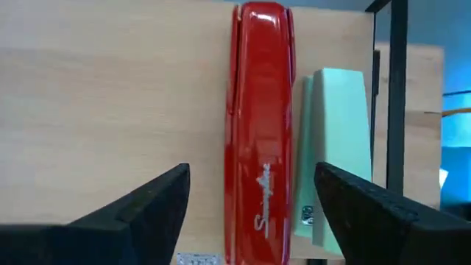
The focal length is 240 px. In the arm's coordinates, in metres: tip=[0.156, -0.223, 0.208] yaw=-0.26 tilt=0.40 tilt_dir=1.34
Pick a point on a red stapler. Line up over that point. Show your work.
Red stapler: at (257, 152)
Where the gripper would land: (254, 166)
Offset right in the picture ≈ 0.002 m
Offset up in the picture ≈ 0.008 m
Picture right, in the arm's axes = (cos(yaw), sin(yaw)) = (cos(-0.26), sin(-0.26)) = (0.966, -0.257)
Picture up, in the arm's axes = (-sin(yaw), cos(yaw)) = (0.257, 0.966)
Move = offset right × picture right + offset up × picture up = 0.002 × (0.966, -0.257) + 0.008 × (0.257, 0.966) = (0.004, 0.007) m
Target = tip + move = (0.156, -0.223) + (0.004, 0.007) = (0.160, -0.216) m
Length of the move = √(0.004² + 0.007²) = 0.008 m
Lined up before the move (within 0.02 m)? 0.008 < 0.02, so yes
